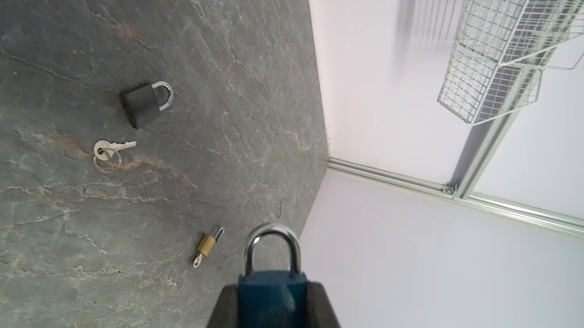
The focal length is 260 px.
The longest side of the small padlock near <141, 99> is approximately 2.1 in.
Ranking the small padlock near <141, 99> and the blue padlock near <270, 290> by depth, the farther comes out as the small padlock.
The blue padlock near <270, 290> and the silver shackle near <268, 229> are 0.8 in apart.
